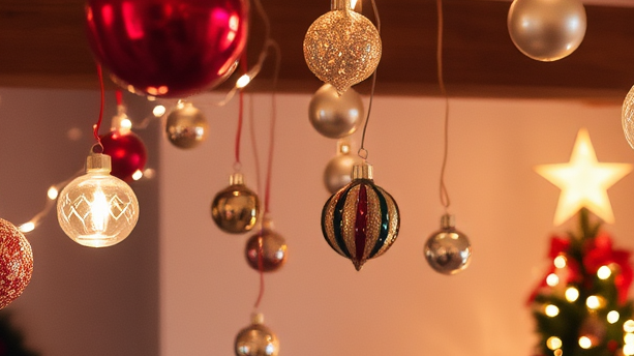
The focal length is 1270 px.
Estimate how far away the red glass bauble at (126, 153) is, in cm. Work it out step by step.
Edges: (129, 132), (129, 183)
Real span: about 9.4 cm
Span in the image = 183 - 132 = 51 px
Depth = focal length * real span / span in the image = 1270 * 9.4 / 51 = 234.1 cm
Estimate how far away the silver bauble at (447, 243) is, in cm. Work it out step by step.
Edges: (447, 213), (447, 274)
Real span: about 12.2 cm
Span in the image = 274 - 213 = 61 px
Depth = focal length * real span / span in the image = 1270 * 12.2 / 61 = 254.0 cm
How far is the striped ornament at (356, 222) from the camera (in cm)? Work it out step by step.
Edges: (385, 190), (333, 250)
Real span: about 11.4 cm
Span in the image = sqrt((385 - 333)^2 + (250 - 190)^2) = 79 px
Depth = focal length * real span / span in the image = 1270 * 11.4 / 79 = 183.3 cm
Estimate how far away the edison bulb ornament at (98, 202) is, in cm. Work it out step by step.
Edges: (110, 158), (61, 228)
Real span: about 11.9 cm
Span in the image = sqrt((110 - 61)^2 + (228 - 158)^2) = 85 px
Depth = focal length * real span / span in the image = 1270 * 11.9 / 85 = 177.8 cm
